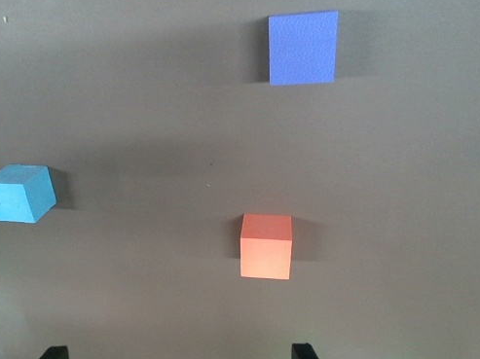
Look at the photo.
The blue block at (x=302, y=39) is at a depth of 34.8 centimeters.
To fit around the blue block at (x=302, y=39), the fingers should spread 6.0 centimeters.
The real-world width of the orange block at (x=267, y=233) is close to 6.2 centimeters.
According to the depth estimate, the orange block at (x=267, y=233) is 47.4 centimeters from the camera.
